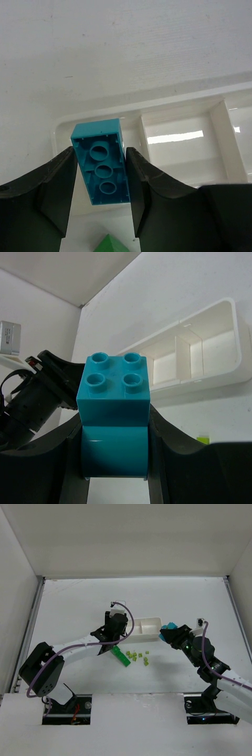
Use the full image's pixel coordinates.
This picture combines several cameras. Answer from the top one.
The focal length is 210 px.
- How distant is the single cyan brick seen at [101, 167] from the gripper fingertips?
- Roughly 0.012 metres
